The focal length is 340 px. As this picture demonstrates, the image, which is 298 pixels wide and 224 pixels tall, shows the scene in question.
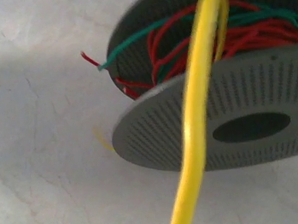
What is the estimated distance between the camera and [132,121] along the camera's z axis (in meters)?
0.198

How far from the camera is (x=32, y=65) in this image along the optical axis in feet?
1.232

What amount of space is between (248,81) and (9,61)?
0.969ft

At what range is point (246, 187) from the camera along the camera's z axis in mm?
323

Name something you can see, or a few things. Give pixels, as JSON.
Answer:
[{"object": "thin yellow cable", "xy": [189, 143]}]

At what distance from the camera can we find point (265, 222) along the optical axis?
0.309m

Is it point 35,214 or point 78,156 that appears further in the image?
point 78,156

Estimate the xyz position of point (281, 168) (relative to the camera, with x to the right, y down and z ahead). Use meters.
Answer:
(0.133, 0.057, 0.332)

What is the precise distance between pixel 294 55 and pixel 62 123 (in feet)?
0.826

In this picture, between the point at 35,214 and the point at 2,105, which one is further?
the point at 2,105

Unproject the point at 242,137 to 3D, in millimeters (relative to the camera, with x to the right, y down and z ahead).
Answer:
(65, 18, 234)

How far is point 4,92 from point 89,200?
151mm

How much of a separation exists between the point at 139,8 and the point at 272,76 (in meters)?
0.086

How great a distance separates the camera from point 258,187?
0.324m

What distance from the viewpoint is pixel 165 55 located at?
0.720 feet

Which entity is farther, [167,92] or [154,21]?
[154,21]

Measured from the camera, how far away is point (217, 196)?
0.319m

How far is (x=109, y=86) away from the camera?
14.46 inches
